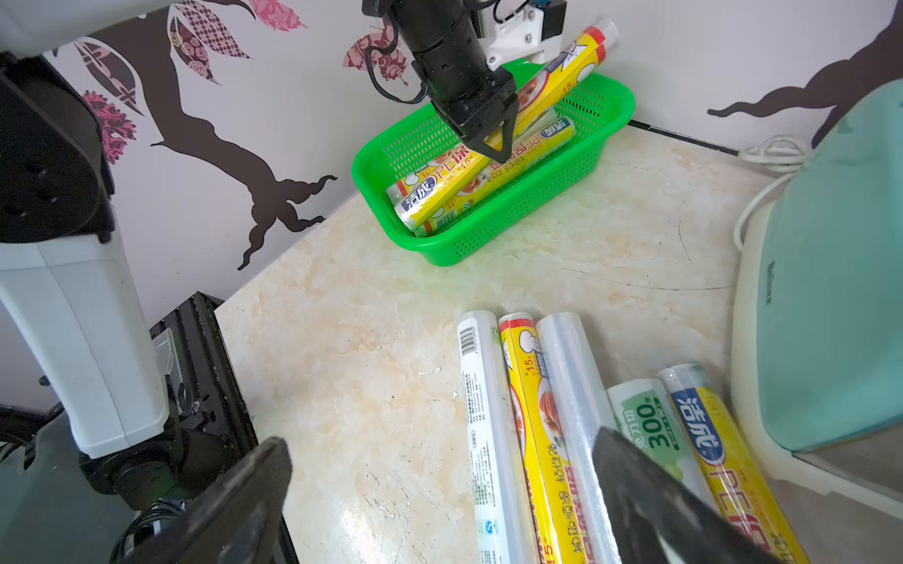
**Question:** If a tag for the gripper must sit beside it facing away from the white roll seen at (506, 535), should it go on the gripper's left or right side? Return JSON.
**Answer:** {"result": "left"}

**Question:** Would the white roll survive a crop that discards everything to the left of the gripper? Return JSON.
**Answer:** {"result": "yes"}

